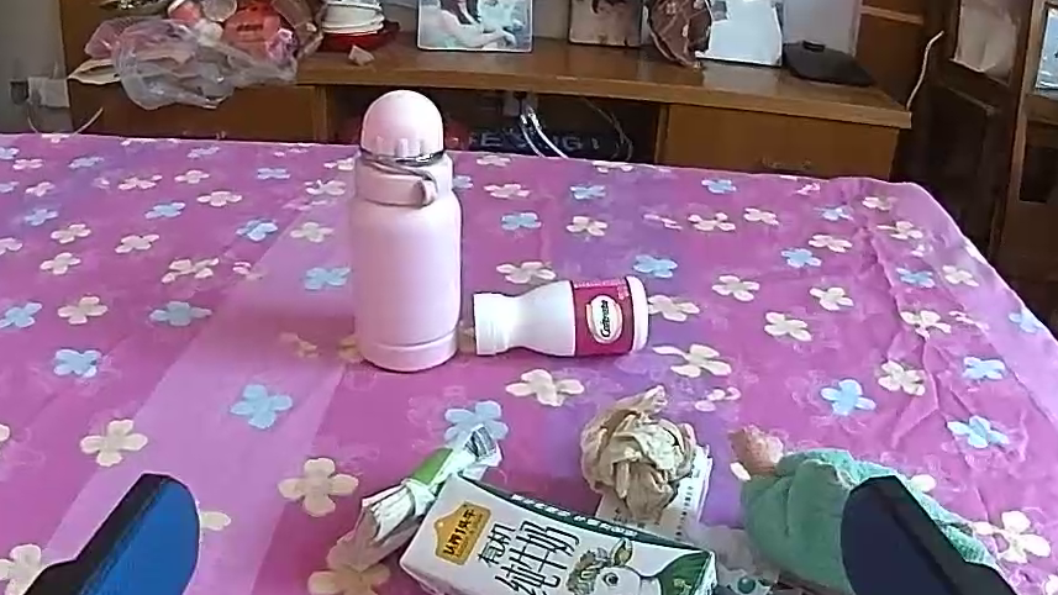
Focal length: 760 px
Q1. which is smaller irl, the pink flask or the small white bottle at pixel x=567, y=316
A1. The small white bottle

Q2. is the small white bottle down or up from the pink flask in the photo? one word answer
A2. Down

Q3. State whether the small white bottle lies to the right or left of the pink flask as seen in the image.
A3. Right

